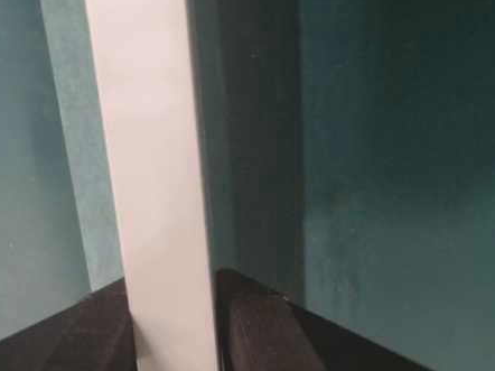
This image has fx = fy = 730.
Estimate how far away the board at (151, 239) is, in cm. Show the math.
Physical size ≈ 1.4 cm
Opposite edges: (119, 242), (206, 235)
Apparent size = √((206 - 119)² + (242 - 235)²) = 87 px
Depth = focal length × physical size / apparent size = 730 × 1.4 / 87 = 11.7 cm
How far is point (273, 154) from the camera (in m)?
0.160
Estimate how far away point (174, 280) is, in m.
0.122
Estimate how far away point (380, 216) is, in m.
0.166
